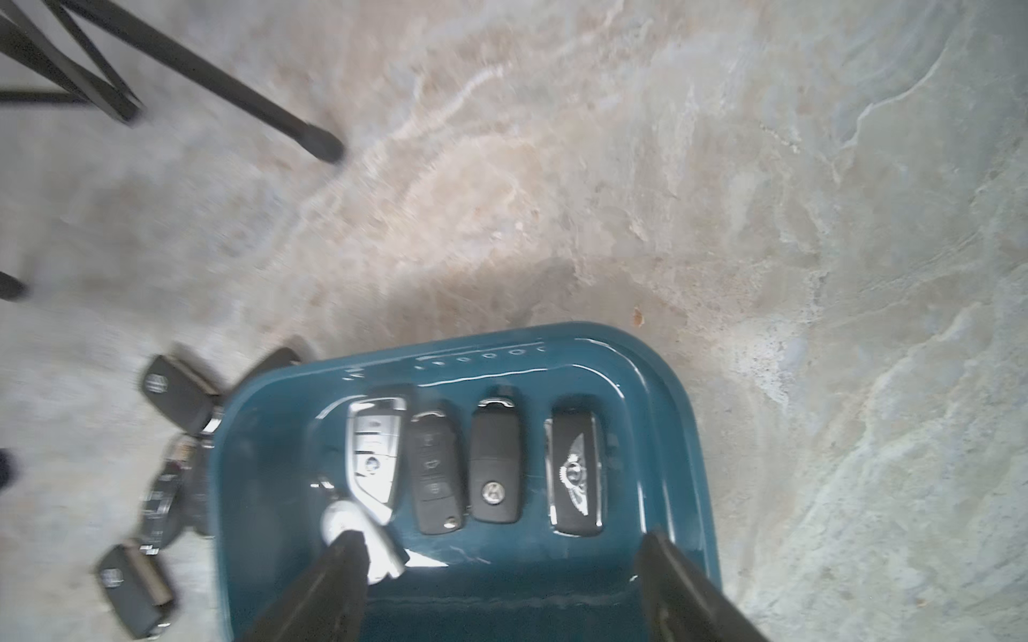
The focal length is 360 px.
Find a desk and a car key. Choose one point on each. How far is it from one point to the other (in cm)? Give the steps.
Desk: at (722, 167), depth ≈ 22.1 cm
Car key: at (494, 471), depth ≈ 21.7 cm
Offset across the image ≈ 22.2 cm
Depth offset = 22.1 - 21.7 = 0.4 cm
Straight-line distance = sqrt(offset across the image^2 + depth offset^2) = sqrt(22.2^2 + 0.4^2) = 22.2 cm
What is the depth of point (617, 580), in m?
0.215
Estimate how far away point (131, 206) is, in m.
0.303
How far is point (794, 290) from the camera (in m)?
0.210
